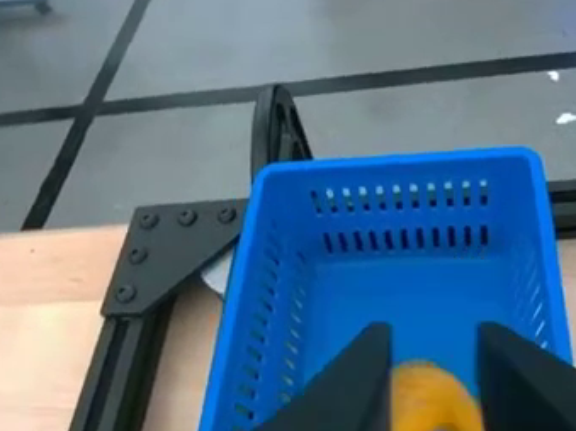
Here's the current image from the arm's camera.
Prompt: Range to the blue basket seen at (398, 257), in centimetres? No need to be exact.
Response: It's 24 centimetres away.

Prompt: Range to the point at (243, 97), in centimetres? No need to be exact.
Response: It's 170 centimetres away.

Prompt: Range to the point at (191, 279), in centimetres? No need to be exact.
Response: It's 25 centimetres away.

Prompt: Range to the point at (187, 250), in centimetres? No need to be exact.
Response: It's 26 centimetres away.

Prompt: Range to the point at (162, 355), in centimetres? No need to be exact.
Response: It's 25 centimetres away.

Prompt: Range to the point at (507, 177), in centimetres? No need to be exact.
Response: It's 20 centimetres away.

